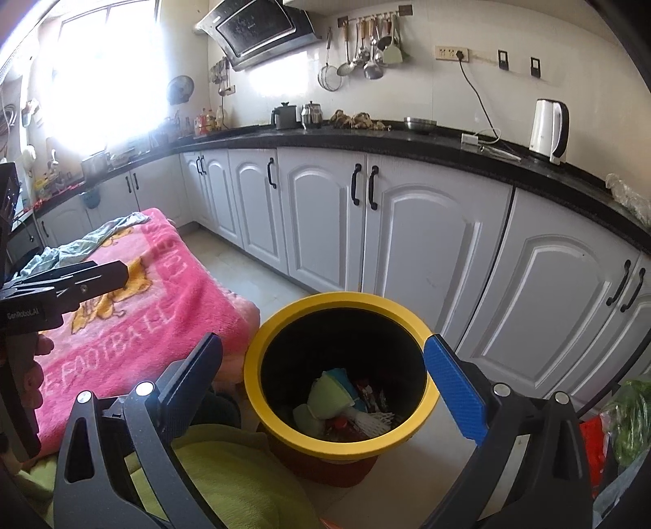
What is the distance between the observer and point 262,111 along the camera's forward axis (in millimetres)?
1549

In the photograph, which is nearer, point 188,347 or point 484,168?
point 188,347

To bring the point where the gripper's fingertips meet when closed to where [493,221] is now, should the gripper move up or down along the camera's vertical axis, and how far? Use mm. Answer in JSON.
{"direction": "up", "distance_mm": 143}

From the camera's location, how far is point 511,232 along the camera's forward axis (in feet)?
1.455

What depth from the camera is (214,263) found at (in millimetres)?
1466

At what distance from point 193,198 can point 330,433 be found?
181.5cm

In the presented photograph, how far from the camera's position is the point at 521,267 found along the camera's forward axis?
1.489 feet

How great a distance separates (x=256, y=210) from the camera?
44.20 inches

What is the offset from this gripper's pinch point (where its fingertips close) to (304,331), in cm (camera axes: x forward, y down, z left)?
(29.2, 7.3, 3.4)

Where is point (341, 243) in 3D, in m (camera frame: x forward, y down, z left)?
(0.844, -0.084, -0.062)

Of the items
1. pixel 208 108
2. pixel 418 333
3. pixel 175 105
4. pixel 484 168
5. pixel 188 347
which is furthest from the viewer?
pixel 208 108

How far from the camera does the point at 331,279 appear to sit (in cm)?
97.5

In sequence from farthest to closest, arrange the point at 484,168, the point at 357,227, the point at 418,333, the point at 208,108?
the point at 208,108 > the point at 357,227 > the point at 484,168 > the point at 418,333

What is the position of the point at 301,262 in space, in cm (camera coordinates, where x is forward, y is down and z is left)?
(106.1, -2.4, 9.2)

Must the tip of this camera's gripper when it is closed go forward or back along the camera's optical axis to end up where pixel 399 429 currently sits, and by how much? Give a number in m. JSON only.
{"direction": "forward", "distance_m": 0.094}

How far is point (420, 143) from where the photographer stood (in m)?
0.490

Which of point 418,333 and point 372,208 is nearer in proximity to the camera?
point 418,333

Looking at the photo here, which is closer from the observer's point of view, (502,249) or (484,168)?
(484,168)

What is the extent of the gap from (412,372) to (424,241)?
0.385m

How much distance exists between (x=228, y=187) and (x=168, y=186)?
76.9 centimetres

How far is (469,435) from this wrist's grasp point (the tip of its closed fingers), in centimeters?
8.7

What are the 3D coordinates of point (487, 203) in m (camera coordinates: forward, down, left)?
(0.459, -0.144, -0.368)

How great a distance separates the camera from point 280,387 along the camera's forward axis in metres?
0.392

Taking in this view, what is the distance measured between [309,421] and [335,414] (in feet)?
0.180

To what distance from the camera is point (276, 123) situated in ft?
4.234

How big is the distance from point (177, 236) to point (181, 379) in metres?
0.571

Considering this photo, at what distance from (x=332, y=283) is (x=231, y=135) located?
3.658 feet
